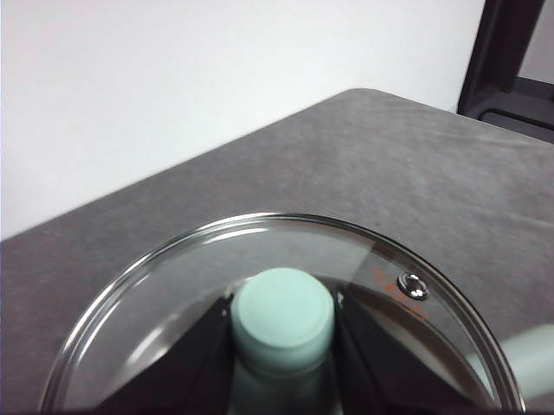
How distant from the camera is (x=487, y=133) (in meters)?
0.67

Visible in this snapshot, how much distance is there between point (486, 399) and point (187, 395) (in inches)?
2.15

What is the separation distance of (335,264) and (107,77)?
0.40 meters

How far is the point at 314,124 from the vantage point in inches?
27.56

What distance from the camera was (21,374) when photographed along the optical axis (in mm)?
318

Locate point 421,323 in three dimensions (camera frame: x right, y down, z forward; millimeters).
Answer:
(56, 47, 161)

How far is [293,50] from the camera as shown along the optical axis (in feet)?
2.18

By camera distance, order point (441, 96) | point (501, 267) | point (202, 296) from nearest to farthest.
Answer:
1. point (202, 296)
2. point (501, 267)
3. point (441, 96)

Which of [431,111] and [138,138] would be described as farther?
[431,111]

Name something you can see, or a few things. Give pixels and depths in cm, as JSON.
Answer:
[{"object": "mint knob", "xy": [282, 316], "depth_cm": 9.9}]

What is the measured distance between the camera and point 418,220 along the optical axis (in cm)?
48.5

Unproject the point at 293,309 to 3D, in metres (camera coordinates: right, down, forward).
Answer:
(0.002, 0.026, 0.101)

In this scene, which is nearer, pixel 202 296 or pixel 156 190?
pixel 202 296

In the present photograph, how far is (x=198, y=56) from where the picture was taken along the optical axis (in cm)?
53.5

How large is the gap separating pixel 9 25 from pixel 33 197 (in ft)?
0.60

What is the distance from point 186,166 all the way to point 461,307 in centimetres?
48.5

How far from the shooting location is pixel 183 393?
3.08 inches

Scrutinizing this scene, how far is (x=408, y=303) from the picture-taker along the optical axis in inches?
6.59
